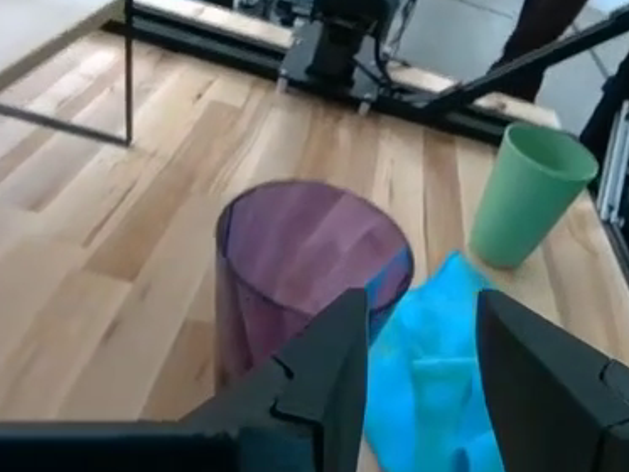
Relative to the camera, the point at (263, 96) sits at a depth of 26.6 inches.
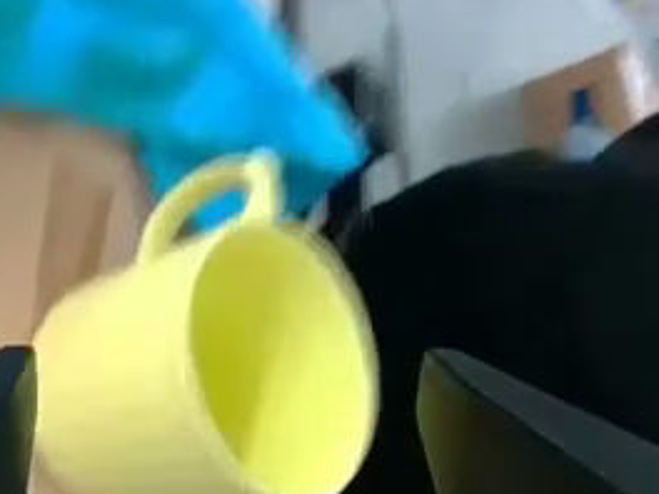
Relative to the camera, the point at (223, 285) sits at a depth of 10.6 inches.
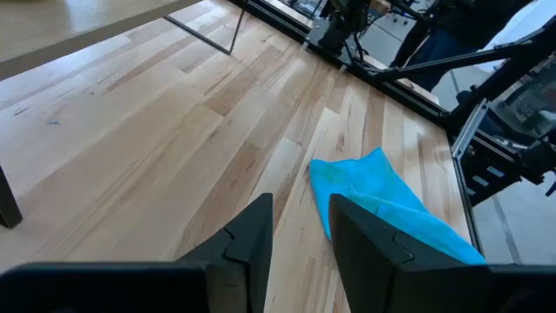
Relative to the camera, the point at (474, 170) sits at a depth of 29.7 inches.
